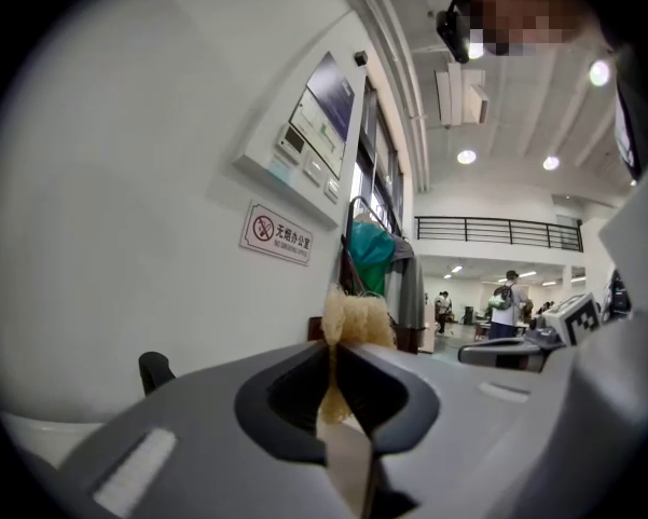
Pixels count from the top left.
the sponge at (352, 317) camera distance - 0.12 m
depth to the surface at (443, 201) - 4.29 m
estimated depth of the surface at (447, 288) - 4.78 m
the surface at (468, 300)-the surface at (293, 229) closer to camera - the surface at (293, 229)
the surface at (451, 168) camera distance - 4.10 m
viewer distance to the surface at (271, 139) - 0.34 m
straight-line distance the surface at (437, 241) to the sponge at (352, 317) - 5.37 m
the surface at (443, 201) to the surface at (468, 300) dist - 3.43 m
